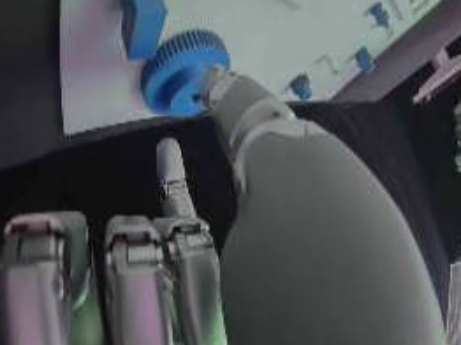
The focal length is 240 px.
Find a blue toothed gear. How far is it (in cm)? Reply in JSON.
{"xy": [171, 80], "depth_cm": 13.1}
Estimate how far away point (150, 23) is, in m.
0.076
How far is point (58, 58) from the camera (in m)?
0.094
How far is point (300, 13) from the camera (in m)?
0.150
